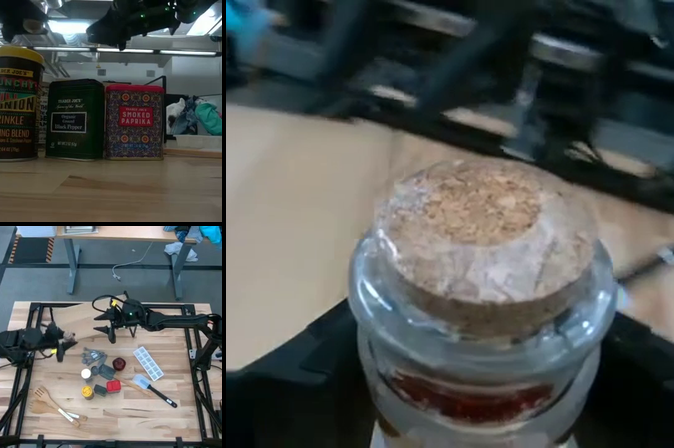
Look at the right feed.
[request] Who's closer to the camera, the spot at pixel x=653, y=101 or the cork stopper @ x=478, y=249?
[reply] cork stopper @ x=478, y=249
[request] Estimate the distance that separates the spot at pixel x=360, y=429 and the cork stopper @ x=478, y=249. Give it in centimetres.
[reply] 4.2
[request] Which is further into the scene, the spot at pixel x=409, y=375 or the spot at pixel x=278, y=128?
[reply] spot at pixel x=278, y=128
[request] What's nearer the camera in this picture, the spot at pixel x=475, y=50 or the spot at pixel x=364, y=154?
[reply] spot at pixel x=475, y=50
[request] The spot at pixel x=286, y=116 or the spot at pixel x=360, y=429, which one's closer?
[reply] spot at pixel x=360, y=429
